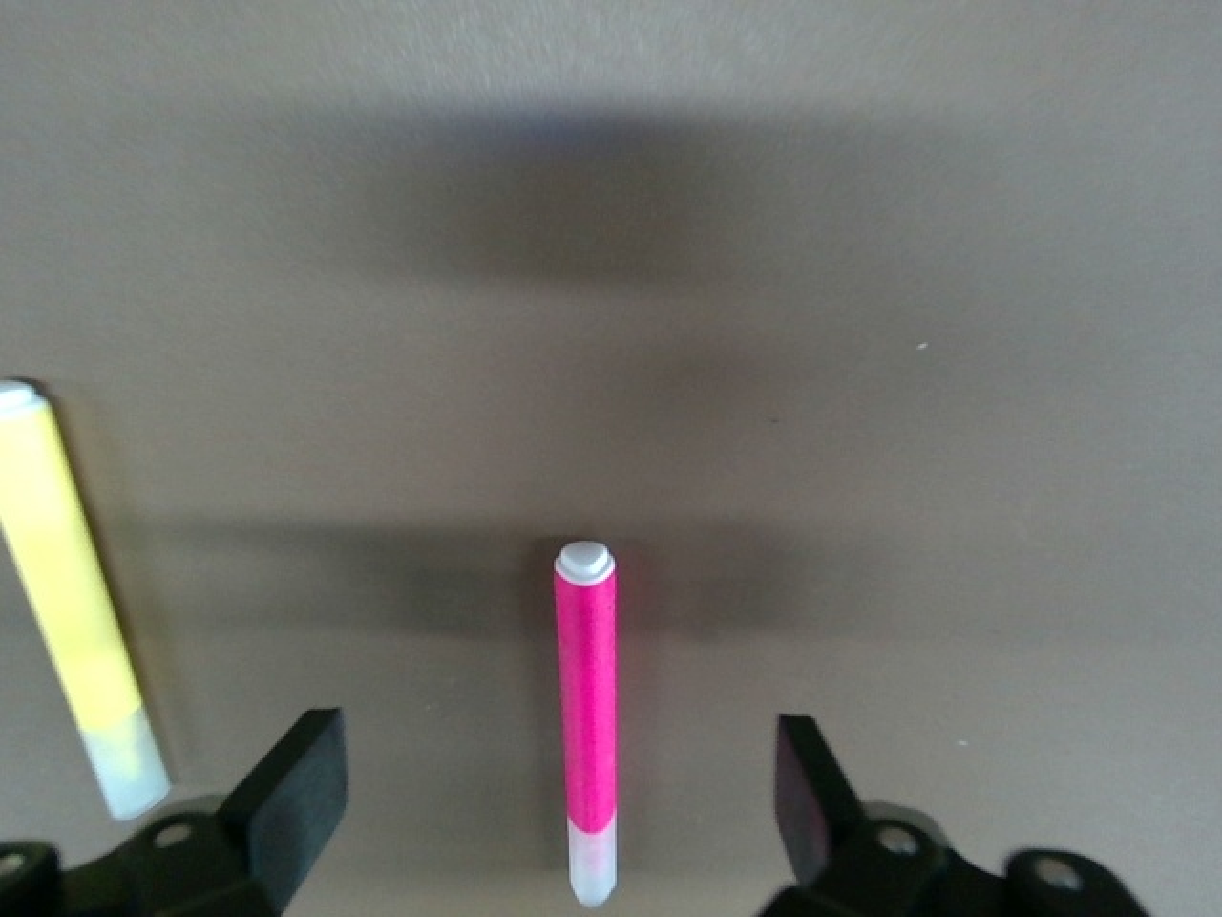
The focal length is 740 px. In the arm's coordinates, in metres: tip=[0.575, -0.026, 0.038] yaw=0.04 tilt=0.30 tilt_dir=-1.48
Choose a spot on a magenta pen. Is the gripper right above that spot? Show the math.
Magenta pen: pixel (583, 564)
Where the gripper would land: (570, 636)
Offset right in the image ≈ 0.004 m
Offset up in the image ≈ 0.020 m
Image right, in the arm's axes = (cos(yaw), sin(yaw)) = (cos(0.04), sin(0.04)) = (0.999, 0.040)
Image up, in the arm's axes = (-sin(yaw), cos(yaw)) = (-0.040, 0.999)
Move = offset right × image right + offset up × image up = 0.004 × (0.999, 0.040) + 0.020 × (-0.040, 0.999) = (0.003, 0.020) m
Target = tip + move = (0.575, -0.026) + (0.003, 0.020) = (0.578, -0.006) m
Length of the move = √(0.003² + 0.020²) = 0.02022 m
Lined up (within 0.02 m)? 0.02022 ≥ 0.02, so no
